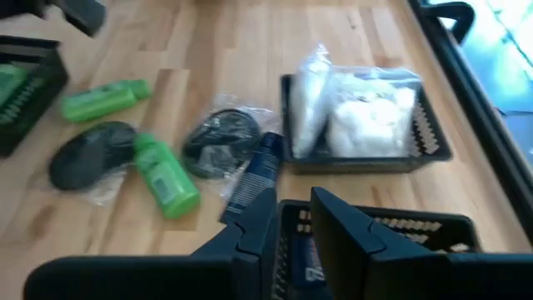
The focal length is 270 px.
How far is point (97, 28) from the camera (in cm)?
24.0
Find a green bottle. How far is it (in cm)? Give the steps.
Location: (172, 188)
Opposite edges: (146, 183), (179, 164)
Size in the image = √((179 - 146)² + (183 - 164)²) = 38 px
True size ≈ 3.5 cm
Depth = focal length · true size / size in the image = 270 · 3.5 / 38 = 24.9 cm
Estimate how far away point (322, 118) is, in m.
0.258
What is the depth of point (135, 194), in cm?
28.0
